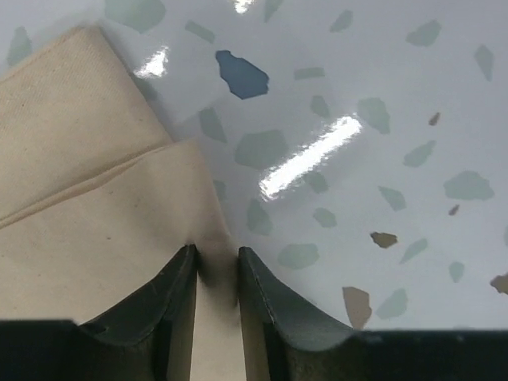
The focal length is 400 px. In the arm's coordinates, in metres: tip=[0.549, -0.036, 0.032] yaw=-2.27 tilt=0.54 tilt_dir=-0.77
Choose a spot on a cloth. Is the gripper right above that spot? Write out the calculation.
Cloth: at (47, 197)
Spot straight below the gripper: (216, 244)
Error right in the image ≈ -0.065 m
Error up in the image ≈ 0.020 m
Image right, in the arm's axes = (cos(yaw), sin(yaw)) = (cos(-2.27), sin(-2.27)) = (-0.644, -0.765)
Image up, in the arm's axes = (-sin(yaw), cos(yaw)) = (0.765, -0.644)
Move = error right * image right + error up * image up = -0.065 * (-0.644, -0.765) + 0.020 * (0.765, -0.644) = (0.057, 0.037) m
Goal = tip + move = (0.549, -0.036) + (0.057, 0.037) = (0.606, 0.001) m
Length of the move = sqrt(0.057^2 + 0.037^2) = 0.068 m
Lined up (within 0.02 m)? 0.068 >= 0.02, so no
